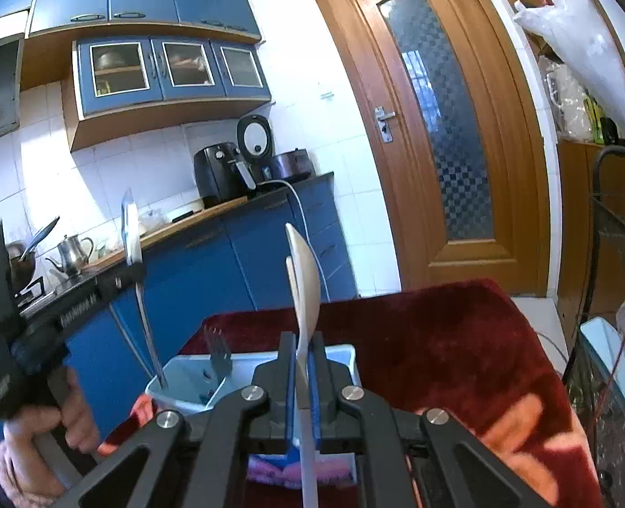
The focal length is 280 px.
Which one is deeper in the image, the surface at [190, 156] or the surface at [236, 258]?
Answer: the surface at [190, 156]
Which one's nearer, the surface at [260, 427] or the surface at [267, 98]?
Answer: the surface at [260, 427]
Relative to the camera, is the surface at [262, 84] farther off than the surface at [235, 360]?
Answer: yes
